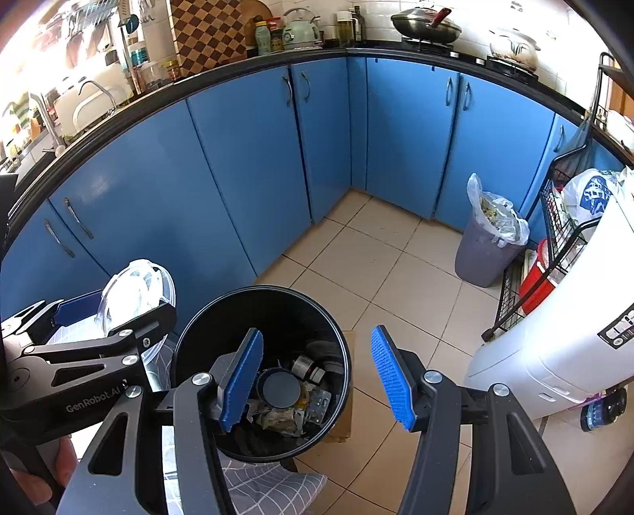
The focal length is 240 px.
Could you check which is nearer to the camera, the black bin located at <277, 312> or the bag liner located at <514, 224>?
the black bin
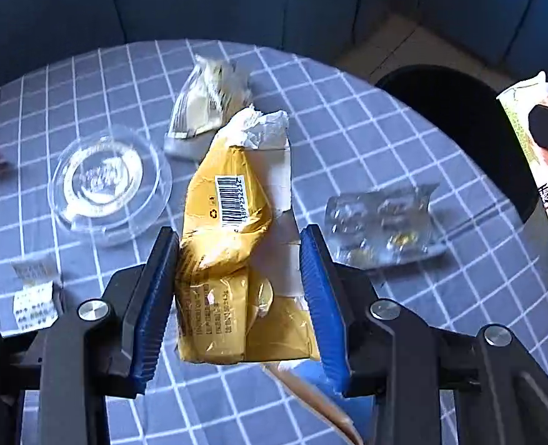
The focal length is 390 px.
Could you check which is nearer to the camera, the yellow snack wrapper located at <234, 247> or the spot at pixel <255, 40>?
the yellow snack wrapper located at <234, 247>
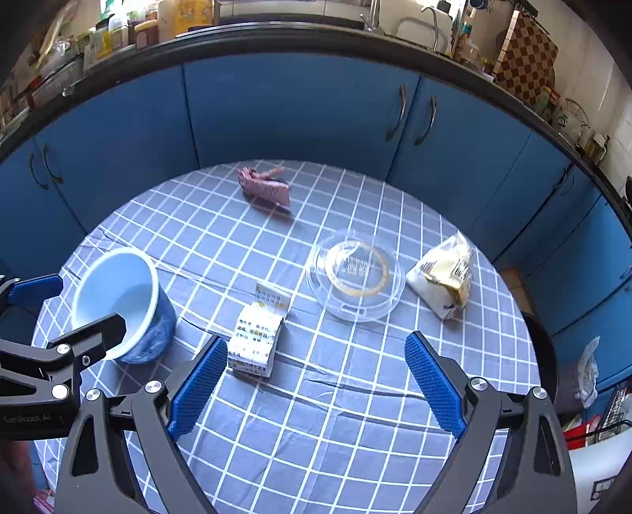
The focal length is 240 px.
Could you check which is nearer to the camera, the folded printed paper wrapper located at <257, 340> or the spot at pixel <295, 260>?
the folded printed paper wrapper located at <257, 340>
